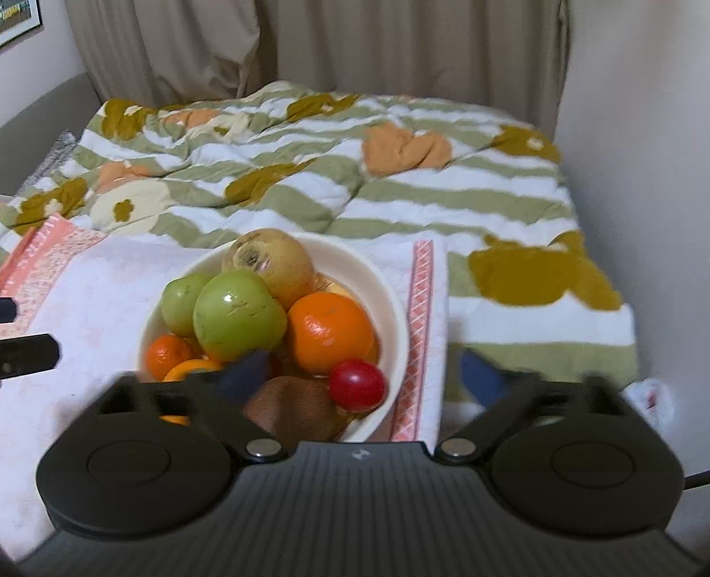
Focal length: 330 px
the small red fruit, width
1) 33 millimeters 2) 22 millimeters 3) 71 millimeters 4) 48 millimeters
=> 1)
Tell me how far into the scene the kiwi sits, measured from the camera.
1) 50 millimeters 2) 161 millimeters 3) 28 millimeters 4) 90 millimeters
=> 2)
